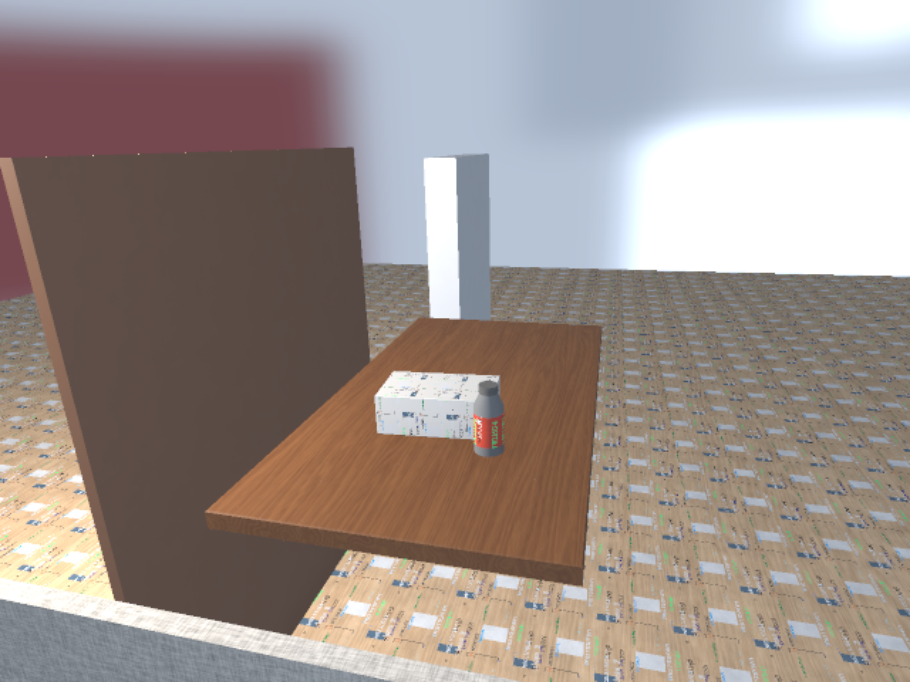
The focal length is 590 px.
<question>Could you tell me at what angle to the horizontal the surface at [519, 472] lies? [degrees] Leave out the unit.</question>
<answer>0</answer>
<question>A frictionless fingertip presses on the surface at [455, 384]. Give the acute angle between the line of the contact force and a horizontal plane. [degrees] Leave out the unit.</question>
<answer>90</answer>
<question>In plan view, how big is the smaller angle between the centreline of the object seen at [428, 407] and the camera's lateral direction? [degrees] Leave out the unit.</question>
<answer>11</answer>
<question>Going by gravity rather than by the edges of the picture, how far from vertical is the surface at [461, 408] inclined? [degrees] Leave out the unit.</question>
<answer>1</answer>
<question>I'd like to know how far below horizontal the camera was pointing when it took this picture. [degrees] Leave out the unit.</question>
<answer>19</answer>
